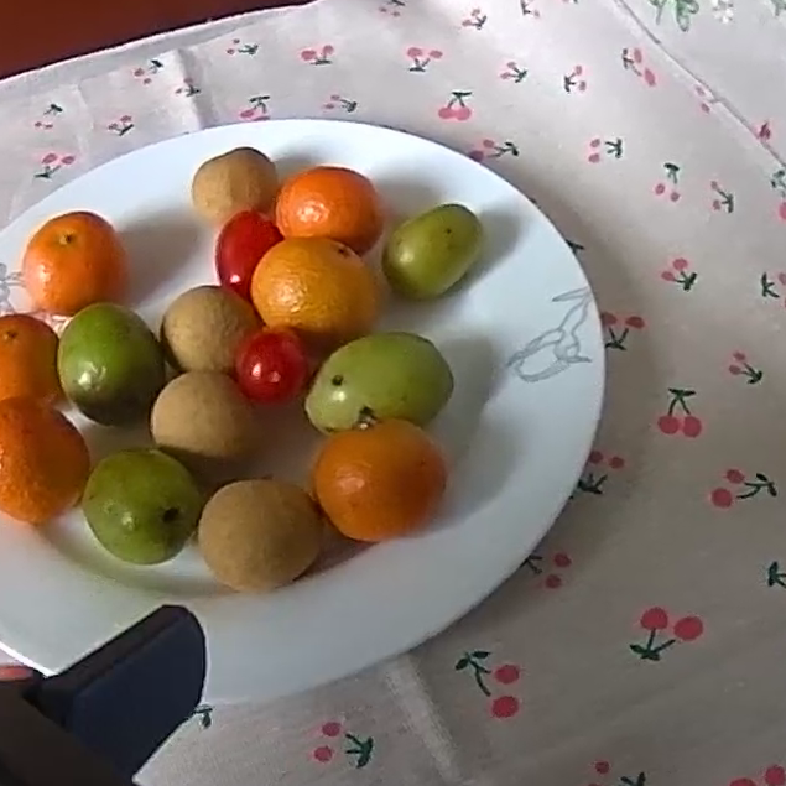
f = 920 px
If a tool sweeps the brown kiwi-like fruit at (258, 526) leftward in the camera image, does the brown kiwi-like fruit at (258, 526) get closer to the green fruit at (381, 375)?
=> no
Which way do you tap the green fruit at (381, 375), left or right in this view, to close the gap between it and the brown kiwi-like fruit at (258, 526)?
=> left
